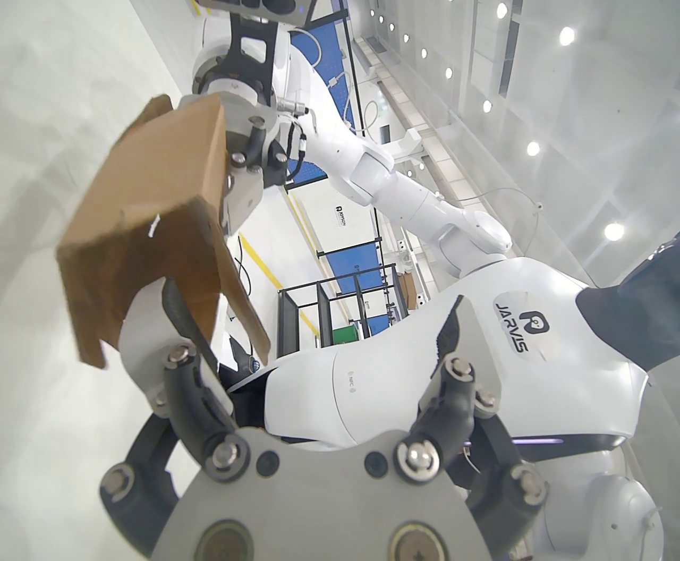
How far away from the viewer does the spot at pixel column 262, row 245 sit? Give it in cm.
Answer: 230.7 cm.
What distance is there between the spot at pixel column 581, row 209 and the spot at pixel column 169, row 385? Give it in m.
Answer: 4.269 m.
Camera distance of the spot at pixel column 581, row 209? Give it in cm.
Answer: 283.4 cm.
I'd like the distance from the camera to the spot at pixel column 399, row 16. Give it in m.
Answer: 4.778 m.
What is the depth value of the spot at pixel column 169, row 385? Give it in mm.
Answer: 72 mm.
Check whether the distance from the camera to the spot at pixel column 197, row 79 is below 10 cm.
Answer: No.
